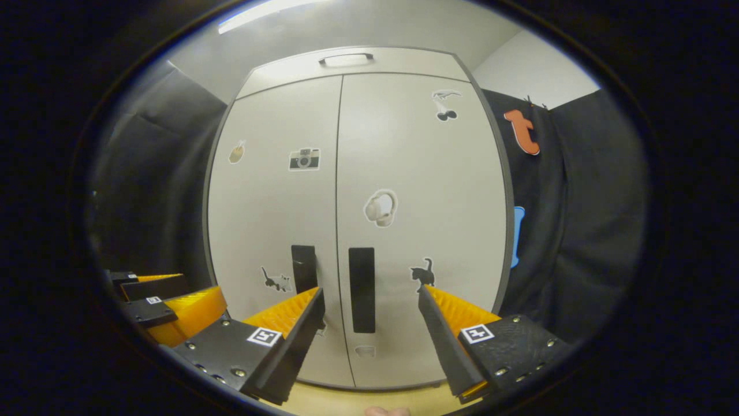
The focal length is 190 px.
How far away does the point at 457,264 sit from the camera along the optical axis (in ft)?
0.764

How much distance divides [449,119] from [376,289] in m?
0.315

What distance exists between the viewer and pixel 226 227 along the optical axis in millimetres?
241

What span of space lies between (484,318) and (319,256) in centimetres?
21.0

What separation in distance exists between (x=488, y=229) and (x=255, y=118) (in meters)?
0.460

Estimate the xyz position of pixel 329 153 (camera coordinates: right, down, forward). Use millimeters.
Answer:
(-66, -93, 247)

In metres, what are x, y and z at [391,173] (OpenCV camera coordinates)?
(0.022, -0.058, 0.242)

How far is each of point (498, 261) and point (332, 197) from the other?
0.270m

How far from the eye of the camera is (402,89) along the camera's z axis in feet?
0.849

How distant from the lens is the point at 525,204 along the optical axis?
0.566m

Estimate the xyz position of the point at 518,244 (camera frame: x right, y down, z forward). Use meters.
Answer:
(0.560, 0.144, 0.560)

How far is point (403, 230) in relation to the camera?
237 millimetres

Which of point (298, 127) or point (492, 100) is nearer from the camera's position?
point (298, 127)

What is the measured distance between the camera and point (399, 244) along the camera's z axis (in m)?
0.236

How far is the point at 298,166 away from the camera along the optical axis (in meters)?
0.246

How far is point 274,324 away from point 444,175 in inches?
10.33

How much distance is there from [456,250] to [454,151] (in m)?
0.163

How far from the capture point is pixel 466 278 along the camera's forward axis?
0.760 ft

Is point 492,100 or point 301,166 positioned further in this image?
point 492,100

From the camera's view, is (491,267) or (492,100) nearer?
(491,267)

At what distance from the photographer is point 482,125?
247mm
